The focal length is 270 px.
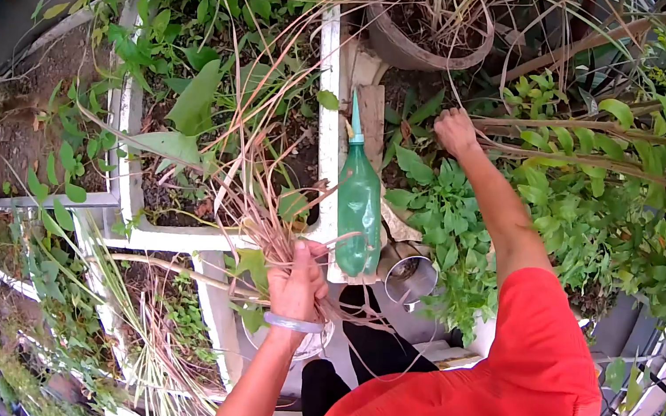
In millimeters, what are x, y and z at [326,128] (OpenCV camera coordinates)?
(-12, -128, 423)

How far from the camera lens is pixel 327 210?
1.486ft

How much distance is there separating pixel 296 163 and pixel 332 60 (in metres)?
0.195

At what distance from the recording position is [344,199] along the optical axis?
55.1cm

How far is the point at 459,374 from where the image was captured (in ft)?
0.778

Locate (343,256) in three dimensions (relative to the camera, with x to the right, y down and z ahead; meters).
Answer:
(0.022, 0.103, 0.566)

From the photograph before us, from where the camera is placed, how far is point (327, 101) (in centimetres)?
40.7

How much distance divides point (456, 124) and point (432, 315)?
0.414m

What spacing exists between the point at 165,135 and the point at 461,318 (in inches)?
24.27

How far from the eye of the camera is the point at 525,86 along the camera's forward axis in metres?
0.335

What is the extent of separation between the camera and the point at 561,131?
0.273m

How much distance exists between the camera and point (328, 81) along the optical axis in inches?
16.07

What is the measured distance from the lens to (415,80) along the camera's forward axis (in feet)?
2.084

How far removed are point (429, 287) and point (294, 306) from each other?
434 millimetres

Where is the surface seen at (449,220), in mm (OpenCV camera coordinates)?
(232, 27, 508)

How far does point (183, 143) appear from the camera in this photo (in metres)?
0.241

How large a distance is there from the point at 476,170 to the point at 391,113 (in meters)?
0.278
